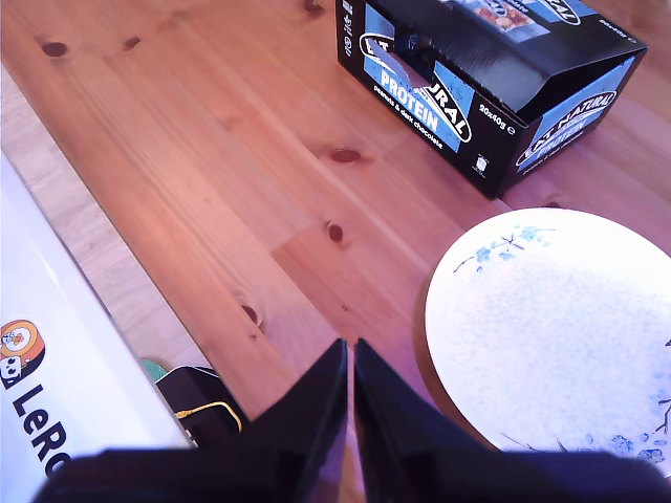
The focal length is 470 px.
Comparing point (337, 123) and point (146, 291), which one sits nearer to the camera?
point (337, 123)

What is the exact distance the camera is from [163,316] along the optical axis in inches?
48.16

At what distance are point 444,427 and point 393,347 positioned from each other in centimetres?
27.1

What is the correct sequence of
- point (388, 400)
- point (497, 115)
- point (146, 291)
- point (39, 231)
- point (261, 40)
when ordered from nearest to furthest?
point (388, 400) → point (497, 115) → point (39, 231) → point (261, 40) → point (146, 291)

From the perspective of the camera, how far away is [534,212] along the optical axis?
360 mm

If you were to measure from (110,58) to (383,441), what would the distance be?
1.837ft

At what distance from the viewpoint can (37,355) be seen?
34.3cm

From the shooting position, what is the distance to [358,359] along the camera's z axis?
116 millimetres

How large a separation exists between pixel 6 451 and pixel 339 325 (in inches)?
9.26

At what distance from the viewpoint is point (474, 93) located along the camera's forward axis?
35.2 centimetres

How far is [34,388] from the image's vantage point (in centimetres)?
33.0

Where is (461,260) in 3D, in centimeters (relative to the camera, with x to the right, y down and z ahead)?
(8.9, 0.5, 35.5)

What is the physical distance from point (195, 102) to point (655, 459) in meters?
0.478

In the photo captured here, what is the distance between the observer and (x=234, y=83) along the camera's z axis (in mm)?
492

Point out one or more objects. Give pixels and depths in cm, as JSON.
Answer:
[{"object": "carton box", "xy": [472, 72], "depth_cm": 35.7}]

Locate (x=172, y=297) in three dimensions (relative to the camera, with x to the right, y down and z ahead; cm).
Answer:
(-13.5, 3.4, 37.7)

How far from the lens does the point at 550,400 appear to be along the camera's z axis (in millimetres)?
323

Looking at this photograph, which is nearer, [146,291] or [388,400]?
[388,400]
